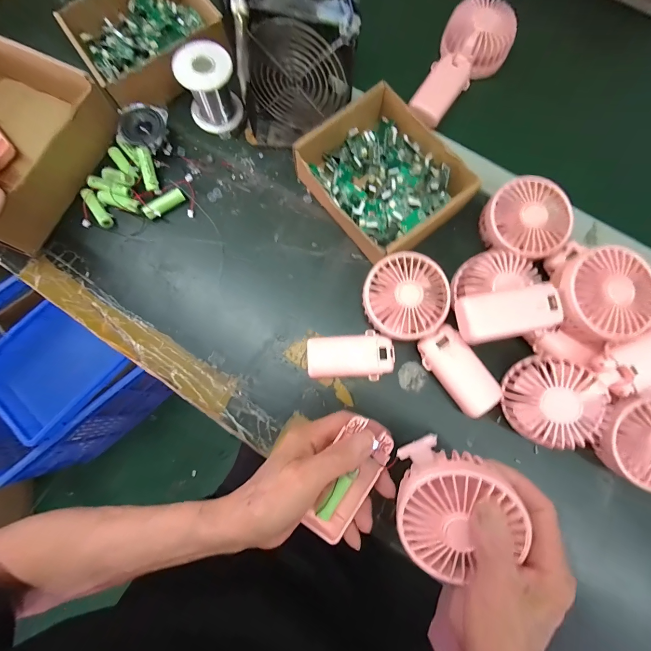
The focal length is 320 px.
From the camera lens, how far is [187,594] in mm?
296

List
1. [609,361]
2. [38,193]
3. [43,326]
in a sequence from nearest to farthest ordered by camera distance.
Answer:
[609,361] < [38,193] < [43,326]

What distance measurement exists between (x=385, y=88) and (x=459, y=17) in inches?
6.46

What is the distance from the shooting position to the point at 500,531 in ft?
0.68

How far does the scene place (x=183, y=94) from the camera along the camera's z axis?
0.40m

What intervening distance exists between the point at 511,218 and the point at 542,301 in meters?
0.10

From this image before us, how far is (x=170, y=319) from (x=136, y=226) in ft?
0.39

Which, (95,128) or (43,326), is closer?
(95,128)

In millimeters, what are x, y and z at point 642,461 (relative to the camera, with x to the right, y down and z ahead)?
(296, 127, 296)

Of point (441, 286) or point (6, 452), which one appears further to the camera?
point (6, 452)

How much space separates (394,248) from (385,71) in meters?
0.61

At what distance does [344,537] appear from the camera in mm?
255

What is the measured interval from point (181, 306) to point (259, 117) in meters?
0.26

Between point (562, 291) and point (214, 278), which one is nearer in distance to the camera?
point (562, 291)

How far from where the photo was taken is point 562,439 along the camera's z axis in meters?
0.30

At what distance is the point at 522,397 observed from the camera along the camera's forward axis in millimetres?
317

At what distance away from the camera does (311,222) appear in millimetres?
386

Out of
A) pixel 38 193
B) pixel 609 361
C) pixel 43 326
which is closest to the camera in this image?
pixel 609 361

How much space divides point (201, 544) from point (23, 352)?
80.7 centimetres

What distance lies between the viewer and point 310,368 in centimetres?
34.8

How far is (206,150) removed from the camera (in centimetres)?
40.7

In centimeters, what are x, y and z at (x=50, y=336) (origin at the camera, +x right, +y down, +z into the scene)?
(-65.3, 2.7, 75.2)

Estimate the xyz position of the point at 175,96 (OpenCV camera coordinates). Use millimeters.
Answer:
(-193, -294, 407)
